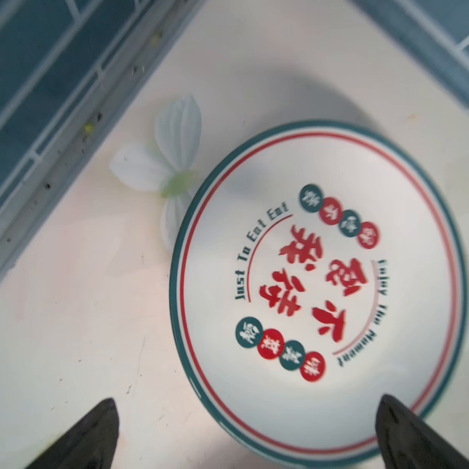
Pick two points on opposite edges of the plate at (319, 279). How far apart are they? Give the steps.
Real size ≈ 20.5 cm
Edge pixels: (170, 293), (466, 293)
Size in pixels = 466 − 170 = 296 px
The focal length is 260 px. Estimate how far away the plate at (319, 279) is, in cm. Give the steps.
Depth = focal length × real size ÷ size in pixels = 260 × 20.5 ÷ 296 = 18.0 cm
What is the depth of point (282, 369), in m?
0.18
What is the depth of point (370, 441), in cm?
17.3
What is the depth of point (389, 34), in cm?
26.3
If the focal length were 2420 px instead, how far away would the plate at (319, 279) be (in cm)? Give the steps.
Depth = focal length × real size ÷ size in pixels = 2420 × 20.5 ÷ 296 = 167.6 cm
